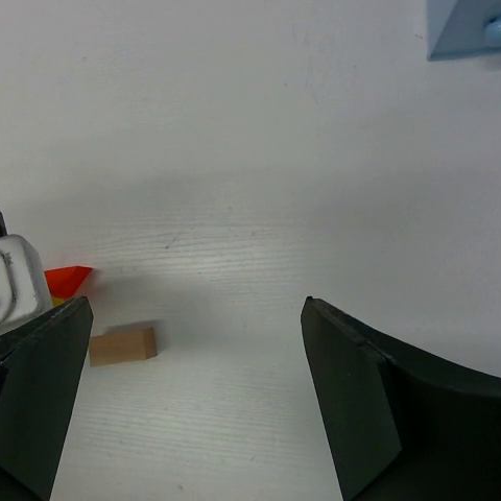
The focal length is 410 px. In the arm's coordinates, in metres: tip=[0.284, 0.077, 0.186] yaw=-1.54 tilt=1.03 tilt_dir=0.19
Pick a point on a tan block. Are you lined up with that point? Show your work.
Tan block: at (133, 344)
Where the gripper would land if lowered straight down: (257, 308)
Offset right in the image ≈ -0.096 m
Offset up in the image ≈ -0.028 m
Image right, in the arm's axes = (cos(yaw), sin(yaw)) = (cos(-1.54), sin(-1.54)) = (0.031, -1.000)
Image up, in the arm's axes = (-sin(yaw), cos(yaw)) = (1.000, 0.031)
Move = offset right * image right + offset up * image up = -0.096 * (0.031, -1.000) + (-0.028) * (1.000, 0.031) = (-0.031, 0.095) m
Goal = tip + move = (0.284, 0.077) + (-0.031, 0.095) = (0.253, 0.172) m
Distance to move = sqrt((-0.031)^2 + 0.095^2) = 0.100 m
Lined up (within 0.02 m)? 0.100 >= 0.02, so no
